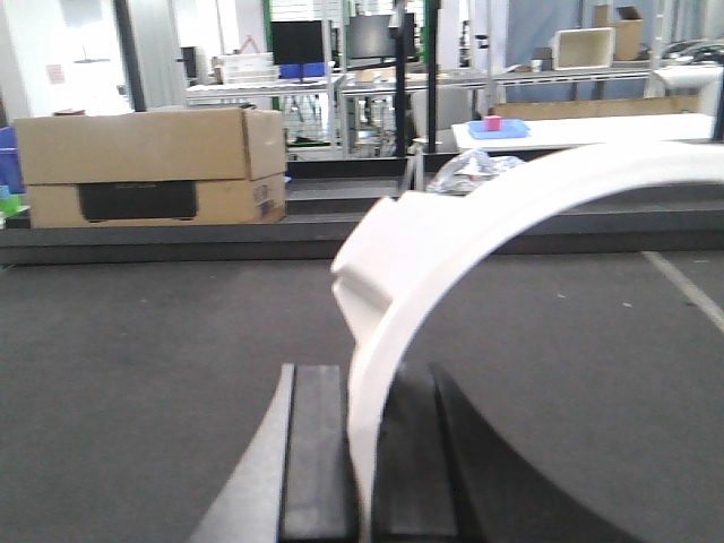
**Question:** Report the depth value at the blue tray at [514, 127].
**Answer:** 215.0 cm

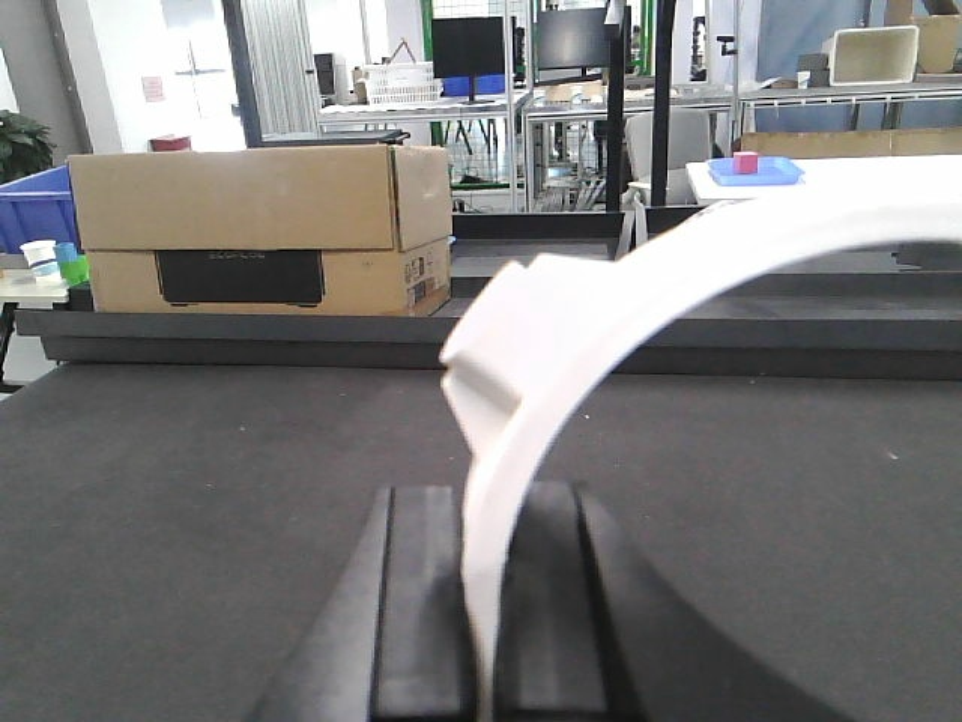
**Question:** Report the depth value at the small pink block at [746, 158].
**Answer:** 195.9 cm

